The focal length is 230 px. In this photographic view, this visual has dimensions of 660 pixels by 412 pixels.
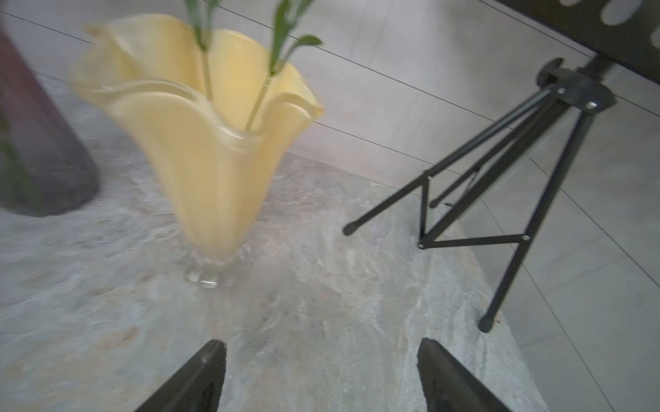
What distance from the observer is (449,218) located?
390 mm

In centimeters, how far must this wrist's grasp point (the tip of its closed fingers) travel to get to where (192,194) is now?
15.6

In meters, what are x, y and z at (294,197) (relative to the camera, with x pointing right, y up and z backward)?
(-0.053, 0.028, -0.444)

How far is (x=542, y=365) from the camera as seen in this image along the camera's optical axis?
15.20 inches

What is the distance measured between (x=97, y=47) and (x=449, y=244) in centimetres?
46.0

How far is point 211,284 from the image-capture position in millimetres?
298

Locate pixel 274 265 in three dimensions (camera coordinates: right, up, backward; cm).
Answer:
(-7.1, -7.3, -34.2)

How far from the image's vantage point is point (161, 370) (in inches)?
9.07

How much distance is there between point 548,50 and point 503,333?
453 millimetres

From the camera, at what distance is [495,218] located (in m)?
0.524

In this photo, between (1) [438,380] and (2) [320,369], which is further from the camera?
(2) [320,369]

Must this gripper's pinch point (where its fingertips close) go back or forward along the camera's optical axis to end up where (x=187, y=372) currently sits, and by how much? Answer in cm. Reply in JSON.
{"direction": "back", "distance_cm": 2.1}

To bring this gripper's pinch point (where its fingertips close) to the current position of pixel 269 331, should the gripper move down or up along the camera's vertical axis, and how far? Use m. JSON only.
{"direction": "down", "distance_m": 0.085}

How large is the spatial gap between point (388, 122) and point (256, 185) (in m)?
0.381

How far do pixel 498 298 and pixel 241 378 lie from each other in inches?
14.43

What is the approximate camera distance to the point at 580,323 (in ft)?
1.165

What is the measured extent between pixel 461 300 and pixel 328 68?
460 millimetres

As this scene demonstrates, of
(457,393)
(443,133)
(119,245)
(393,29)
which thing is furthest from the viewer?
(443,133)

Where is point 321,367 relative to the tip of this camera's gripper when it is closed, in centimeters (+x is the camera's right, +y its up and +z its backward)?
(-0.2, -12.1, -18.0)

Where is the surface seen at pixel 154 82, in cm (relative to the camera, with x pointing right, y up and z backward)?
(-9.0, 6.5, -12.4)

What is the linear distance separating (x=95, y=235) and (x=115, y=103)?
0.257 metres

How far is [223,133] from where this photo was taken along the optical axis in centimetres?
14.5

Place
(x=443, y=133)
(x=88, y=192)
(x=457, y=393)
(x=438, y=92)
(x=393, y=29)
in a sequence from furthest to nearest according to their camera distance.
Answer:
(x=443, y=133) > (x=438, y=92) > (x=393, y=29) > (x=88, y=192) > (x=457, y=393)

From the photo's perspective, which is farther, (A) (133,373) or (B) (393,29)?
(B) (393,29)

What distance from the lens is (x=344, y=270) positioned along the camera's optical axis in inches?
14.64

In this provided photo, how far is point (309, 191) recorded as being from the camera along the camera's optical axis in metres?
0.468

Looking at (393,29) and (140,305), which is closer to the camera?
(140,305)
